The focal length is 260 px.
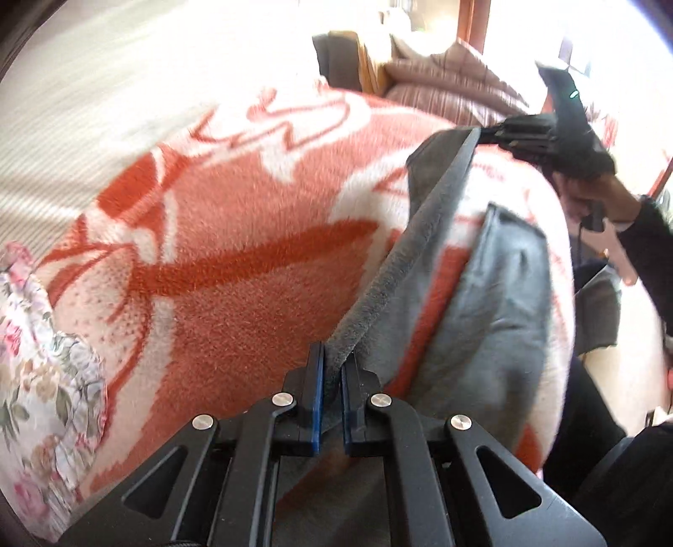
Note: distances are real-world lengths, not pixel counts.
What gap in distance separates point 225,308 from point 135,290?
0.437 ft

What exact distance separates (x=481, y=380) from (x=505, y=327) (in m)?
0.069

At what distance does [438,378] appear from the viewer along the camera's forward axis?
215 millimetres

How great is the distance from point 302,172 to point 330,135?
126 mm

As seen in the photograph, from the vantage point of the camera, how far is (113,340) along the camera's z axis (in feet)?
0.737

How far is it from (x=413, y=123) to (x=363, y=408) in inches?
22.24

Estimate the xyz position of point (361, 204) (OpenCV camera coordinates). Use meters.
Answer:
(0.039, -0.101, 0.321)

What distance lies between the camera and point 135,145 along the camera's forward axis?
0.923 feet

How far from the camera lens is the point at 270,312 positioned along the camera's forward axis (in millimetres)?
252

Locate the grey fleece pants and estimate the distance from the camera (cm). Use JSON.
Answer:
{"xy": [484, 303], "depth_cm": 25.0}

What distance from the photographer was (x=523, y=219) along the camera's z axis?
1.100 ft

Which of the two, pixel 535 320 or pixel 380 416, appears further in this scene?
pixel 535 320

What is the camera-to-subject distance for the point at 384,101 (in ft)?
1.727

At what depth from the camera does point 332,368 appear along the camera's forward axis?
0.365 feet

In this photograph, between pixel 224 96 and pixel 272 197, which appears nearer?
pixel 272 197

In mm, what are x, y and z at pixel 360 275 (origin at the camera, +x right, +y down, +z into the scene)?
(30, -8, 274)

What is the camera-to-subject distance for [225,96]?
0.382m

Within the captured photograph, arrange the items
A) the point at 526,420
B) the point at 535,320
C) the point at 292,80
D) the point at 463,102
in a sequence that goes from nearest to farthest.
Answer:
the point at 526,420 → the point at 535,320 → the point at 292,80 → the point at 463,102
